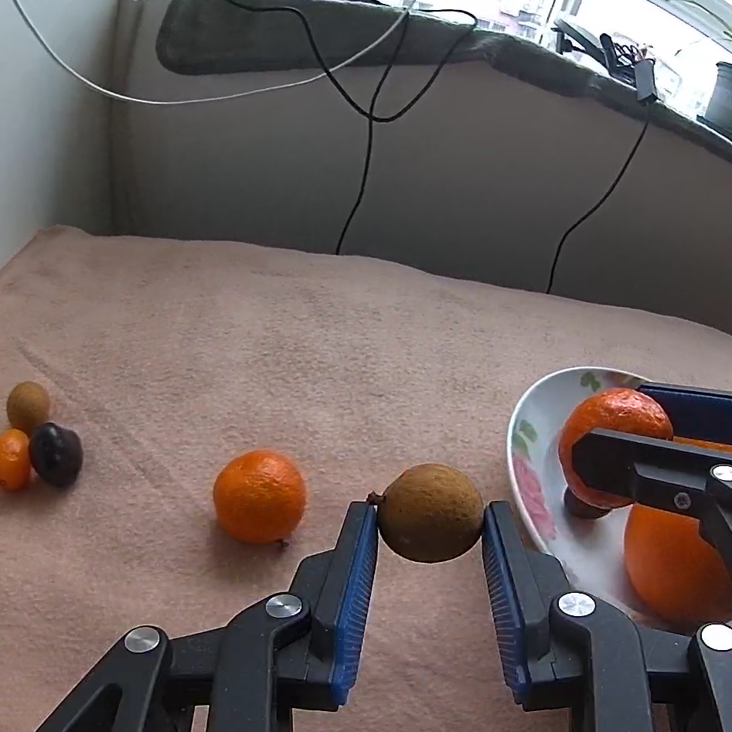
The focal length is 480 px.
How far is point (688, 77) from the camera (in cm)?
98.0
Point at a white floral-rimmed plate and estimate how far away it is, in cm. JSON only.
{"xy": [529, 475], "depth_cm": 20.3}
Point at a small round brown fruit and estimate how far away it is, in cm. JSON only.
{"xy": [430, 512], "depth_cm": 11.1}
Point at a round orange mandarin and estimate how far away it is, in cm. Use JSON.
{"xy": [610, 421], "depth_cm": 14.1}
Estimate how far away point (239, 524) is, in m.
0.162
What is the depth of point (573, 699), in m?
0.066
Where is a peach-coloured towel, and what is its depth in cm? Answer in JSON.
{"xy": [285, 344], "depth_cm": 26.0}
